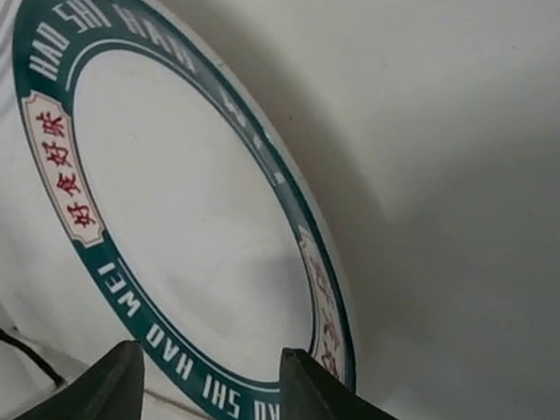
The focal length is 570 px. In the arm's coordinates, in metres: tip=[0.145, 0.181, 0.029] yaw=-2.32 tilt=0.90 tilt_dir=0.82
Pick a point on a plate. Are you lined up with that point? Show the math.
Plate: pixel (181, 196)
Where the gripper would land if lowered straight down: (310, 285)
Gap right in the picture ≈ -0.062 m
Gap up in the picture ≈ -0.007 m (as if seen from straight overhead; perspective puts the point's pixel above the landing spot)
Picture right, in the arm's axes = (cos(yaw), sin(yaw)) = (cos(-2.32), sin(-2.32)) = (-0.681, -0.732)
Picture up, in the arm's axes = (-sin(yaw), cos(yaw)) = (0.732, -0.681)
Move = gap right * picture right + gap up * picture up = -0.062 * (-0.681, -0.732) + (-0.007) * (0.732, -0.681) = (0.037, 0.050) m
Target = tip + move = (0.145, 0.181) + (0.037, 0.050) = (0.182, 0.231) m
Distance to move = sqrt(0.037^2 + 0.050^2) = 0.062 m
Lined up (within 0.02 m)? 0.062 >= 0.02, so no
